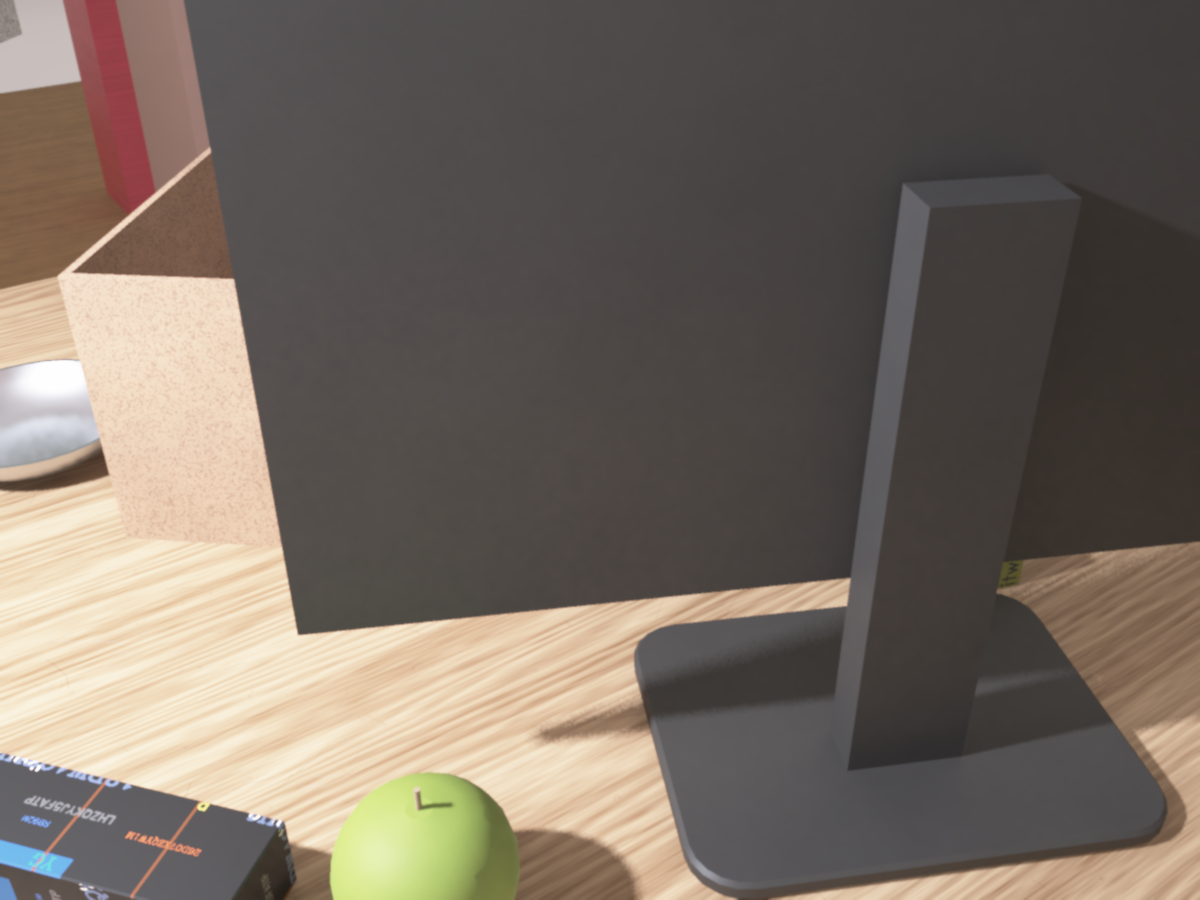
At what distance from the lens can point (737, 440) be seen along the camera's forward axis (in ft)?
1.571

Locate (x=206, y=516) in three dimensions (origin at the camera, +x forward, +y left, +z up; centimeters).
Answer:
(71.0, 23.1, -3.9)

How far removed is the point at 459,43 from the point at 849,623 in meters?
0.296

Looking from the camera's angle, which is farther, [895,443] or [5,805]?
[5,805]

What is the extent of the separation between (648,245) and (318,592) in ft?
0.633

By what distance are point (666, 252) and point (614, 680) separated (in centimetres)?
26.6

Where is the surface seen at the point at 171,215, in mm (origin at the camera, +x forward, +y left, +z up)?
(753, 267, 146)

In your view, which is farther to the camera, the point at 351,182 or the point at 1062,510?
the point at 1062,510

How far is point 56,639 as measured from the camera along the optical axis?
647mm

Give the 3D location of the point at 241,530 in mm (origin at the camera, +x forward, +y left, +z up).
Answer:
(713, 212, -48)

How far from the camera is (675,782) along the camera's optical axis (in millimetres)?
547

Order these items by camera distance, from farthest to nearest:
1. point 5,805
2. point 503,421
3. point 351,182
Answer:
1. point 5,805
2. point 503,421
3. point 351,182

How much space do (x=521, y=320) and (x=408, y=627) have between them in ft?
0.889

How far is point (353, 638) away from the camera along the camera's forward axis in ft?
2.121

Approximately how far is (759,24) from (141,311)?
1.281ft

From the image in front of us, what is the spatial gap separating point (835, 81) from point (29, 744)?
0.477 m

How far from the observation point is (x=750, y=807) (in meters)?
0.534

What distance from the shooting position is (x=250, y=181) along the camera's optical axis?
15.55 inches

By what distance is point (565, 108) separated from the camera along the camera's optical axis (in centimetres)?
39.9

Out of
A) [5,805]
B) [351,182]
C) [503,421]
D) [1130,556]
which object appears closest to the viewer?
[351,182]

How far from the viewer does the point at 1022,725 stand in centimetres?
57.6

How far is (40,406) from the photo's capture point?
2.772 feet
